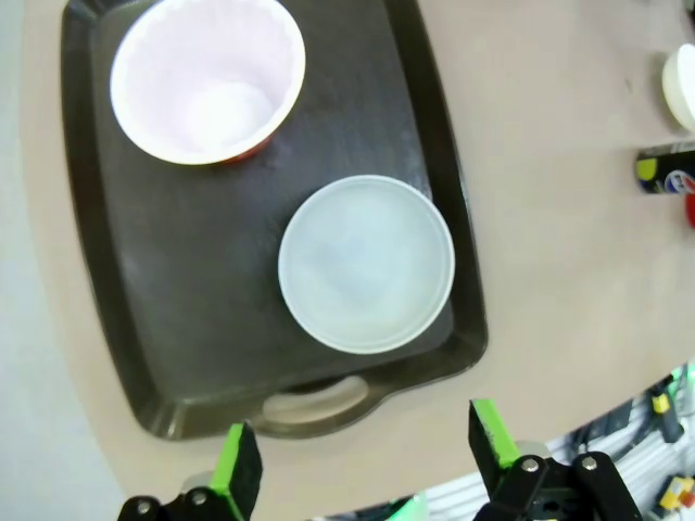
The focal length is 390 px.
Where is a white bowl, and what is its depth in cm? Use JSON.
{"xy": [366, 264], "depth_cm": 27.8}
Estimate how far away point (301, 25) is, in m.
0.26
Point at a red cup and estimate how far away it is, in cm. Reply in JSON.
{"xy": [207, 81], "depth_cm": 24.0}
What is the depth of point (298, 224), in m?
0.23
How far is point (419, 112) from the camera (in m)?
0.28
